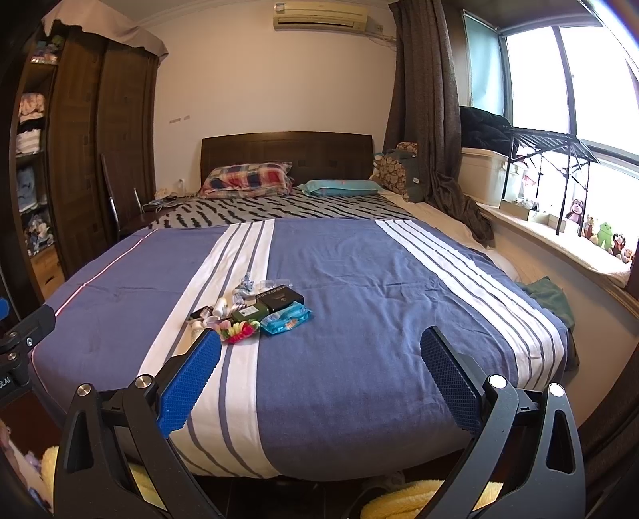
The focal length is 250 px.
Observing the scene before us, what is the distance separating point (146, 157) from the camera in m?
1.709

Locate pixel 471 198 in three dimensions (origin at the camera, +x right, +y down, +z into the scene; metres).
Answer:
(0.818, -0.346, 1.108)

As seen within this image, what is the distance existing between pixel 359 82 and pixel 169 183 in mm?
1957

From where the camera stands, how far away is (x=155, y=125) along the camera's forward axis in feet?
5.485

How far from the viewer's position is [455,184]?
1.247 metres

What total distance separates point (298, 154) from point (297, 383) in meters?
1.911

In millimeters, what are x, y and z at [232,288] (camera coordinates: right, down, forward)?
(-199, 57, 541)

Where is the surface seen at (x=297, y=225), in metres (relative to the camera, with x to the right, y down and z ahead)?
(-0.087, -0.153, 0.988)

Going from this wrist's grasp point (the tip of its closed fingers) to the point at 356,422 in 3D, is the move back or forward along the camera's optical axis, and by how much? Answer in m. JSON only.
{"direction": "forward", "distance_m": 0.144}

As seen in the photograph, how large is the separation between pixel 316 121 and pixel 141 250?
1.724 meters

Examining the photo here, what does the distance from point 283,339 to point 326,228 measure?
62.8 centimetres

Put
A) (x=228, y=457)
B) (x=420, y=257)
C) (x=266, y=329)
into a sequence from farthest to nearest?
(x=420, y=257) → (x=266, y=329) → (x=228, y=457)

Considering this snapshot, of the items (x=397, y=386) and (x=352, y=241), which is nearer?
(x=397, y=386)

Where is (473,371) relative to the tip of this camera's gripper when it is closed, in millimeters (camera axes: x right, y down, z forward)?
(56, 3, -58)

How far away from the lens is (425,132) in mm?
1370

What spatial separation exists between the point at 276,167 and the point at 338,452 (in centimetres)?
172.1

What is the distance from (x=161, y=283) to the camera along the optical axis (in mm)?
546

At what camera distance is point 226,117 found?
1755 millimetres

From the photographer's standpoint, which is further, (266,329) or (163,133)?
(163,133)

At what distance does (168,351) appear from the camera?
1.109ft

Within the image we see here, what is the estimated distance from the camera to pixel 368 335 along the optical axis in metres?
0.395

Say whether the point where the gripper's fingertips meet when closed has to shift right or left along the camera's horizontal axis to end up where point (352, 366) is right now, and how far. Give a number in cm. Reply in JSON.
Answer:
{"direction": "right", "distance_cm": 4.7}

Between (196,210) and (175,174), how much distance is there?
3.133ft

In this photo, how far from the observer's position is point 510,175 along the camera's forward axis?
1.013m

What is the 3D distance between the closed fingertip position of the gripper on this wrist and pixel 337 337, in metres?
0.276

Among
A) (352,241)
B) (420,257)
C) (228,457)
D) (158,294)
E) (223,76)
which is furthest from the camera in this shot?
(223,76)
